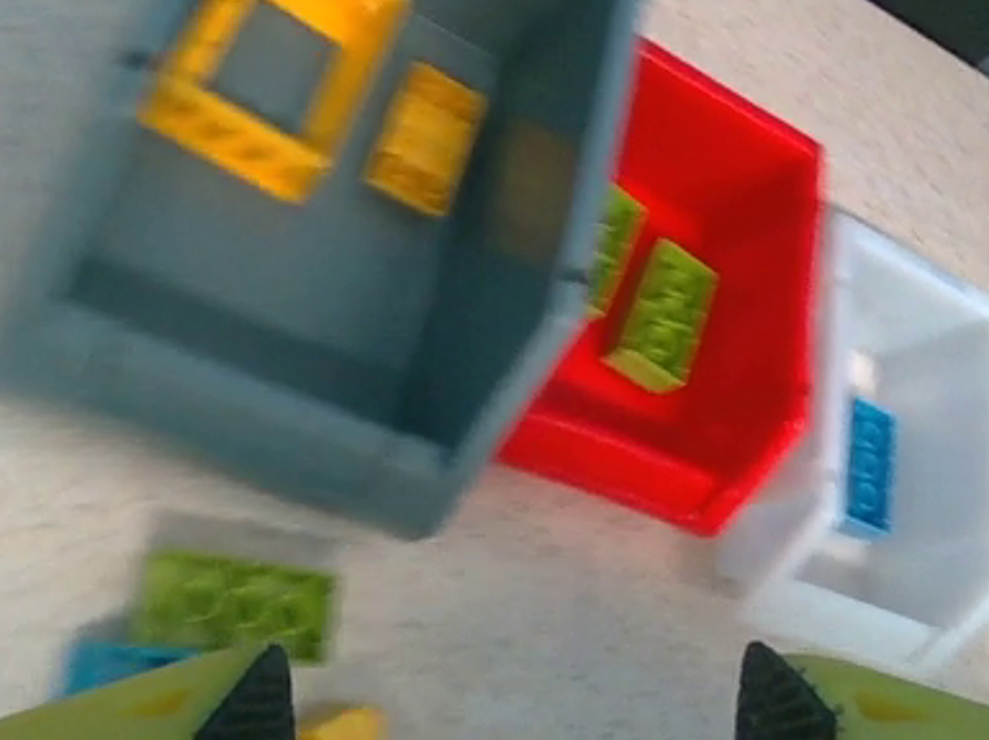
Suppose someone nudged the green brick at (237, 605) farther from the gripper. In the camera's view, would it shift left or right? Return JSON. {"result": "left"}
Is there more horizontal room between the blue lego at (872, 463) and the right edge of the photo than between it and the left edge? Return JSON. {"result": "no"}
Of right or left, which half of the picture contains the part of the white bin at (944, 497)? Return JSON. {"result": "right"}
